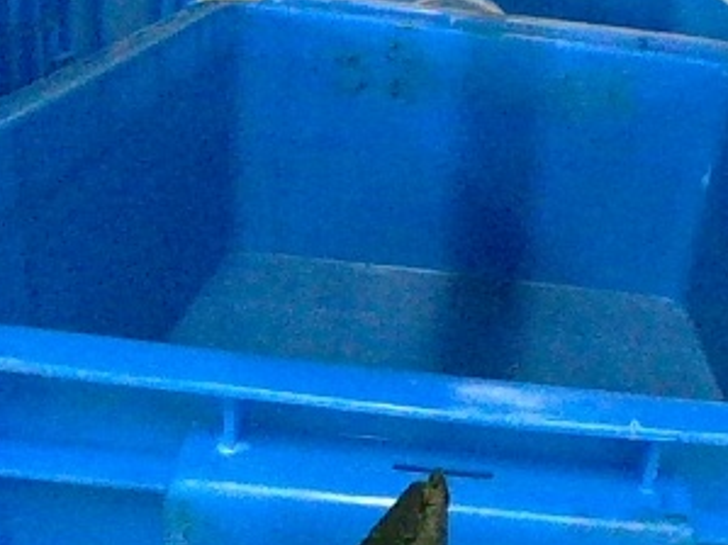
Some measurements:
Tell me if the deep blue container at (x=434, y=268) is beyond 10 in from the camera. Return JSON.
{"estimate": true}
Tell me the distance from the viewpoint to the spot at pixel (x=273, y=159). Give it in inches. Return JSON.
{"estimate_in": 23.9}
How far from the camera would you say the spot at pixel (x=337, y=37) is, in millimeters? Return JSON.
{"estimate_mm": 580}
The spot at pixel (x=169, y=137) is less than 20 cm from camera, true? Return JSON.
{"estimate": false}
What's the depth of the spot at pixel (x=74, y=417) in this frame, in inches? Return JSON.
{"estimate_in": 8.0}
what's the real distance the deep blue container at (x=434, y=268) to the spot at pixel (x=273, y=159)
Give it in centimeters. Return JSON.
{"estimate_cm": 11.9}
